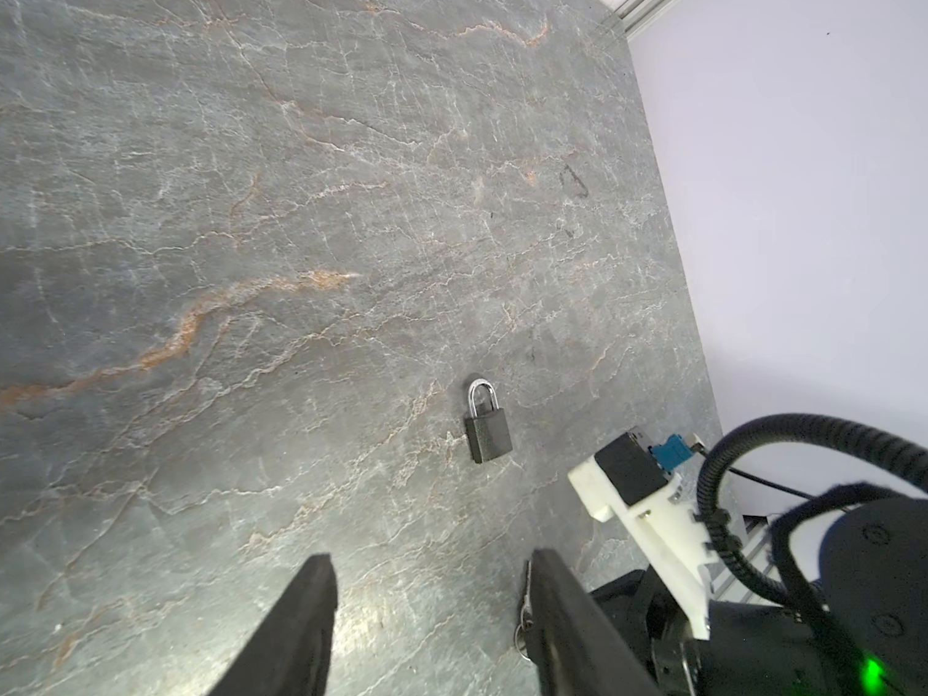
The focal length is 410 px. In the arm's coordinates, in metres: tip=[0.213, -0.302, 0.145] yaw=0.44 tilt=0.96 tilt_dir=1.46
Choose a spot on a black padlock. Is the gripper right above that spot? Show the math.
Black padlock: pixel (488, 429)
Going straight down, the gripper lands at: (251, 531)
Offset right in the picture ≈ 0.143 m
Offset up in the picture ≈ 0.052 m
Picture right, in the arm's axes = (cos(yaw), sin(yaw)) = (cos(0.44), sin(0.44)) = (0.905, 0.426)
Picture up, in the arm's axes = (-sin(yaw), cos(yaw)) = (-0.426, 0.905)
Move = offset right * picture right + offset up * picture up = 0.143 * (0.905, 0.426) + 0.052 * (-0.426, 0.905) = (0.107, 0.108) m
Target = tip + move = (0.213, -0.302) + (0.107, 0.108) = (0.320, -0.194) m
Distance to move = sqrt(0.107^2 + 0.108^2) = 0.152 m
Lined up (within 0.02 m)? 0.152 >= 0.02, so no
